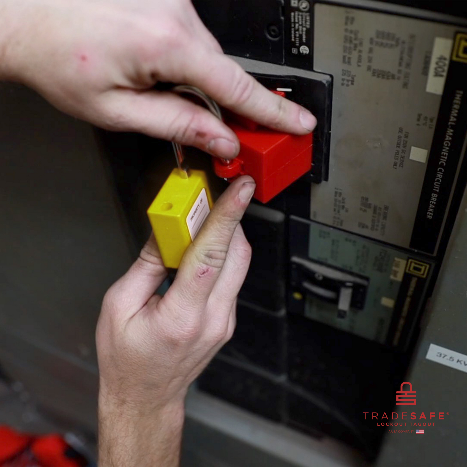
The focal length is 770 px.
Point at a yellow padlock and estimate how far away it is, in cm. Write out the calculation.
Pixel: (181, 200)
Edge pixels: (168, 266), (200, 91)
Size in the image = √((200 − 168)² + (266 − 91)²) = 178 px
Physical size ≈ 8.1 cm
Distance from the camera = focal length × physical size / size in the image = 770 × 8.1 / 178 = 35.0 cm
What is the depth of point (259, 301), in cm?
46.6
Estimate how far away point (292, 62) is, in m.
0.333
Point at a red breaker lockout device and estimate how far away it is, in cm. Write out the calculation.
Pixel: (266, 157)
Edge pixels: (213, 157), (310, 164)
Size in the image = √((310 − 213)² + (164 − 157)²) = 97 px
Physical size ≈ 4.3 cm
Distance from the camera = focal length × physical size / size in the image = 770 × 4.3 / 97 = 34.1 cm
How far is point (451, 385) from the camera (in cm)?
38.0
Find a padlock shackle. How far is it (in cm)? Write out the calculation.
Pixel: (210, 108)
Edge pixels: (180, 176), (200, 89)
Size in the image = √((200 − 180)² + (176 − 89)²) = 89 px
Physical size ≈ 3.8 cm
Distance from the camera = focal length × physical size / size in the image = 770 × 3.8 / 89 = 32.9 cm
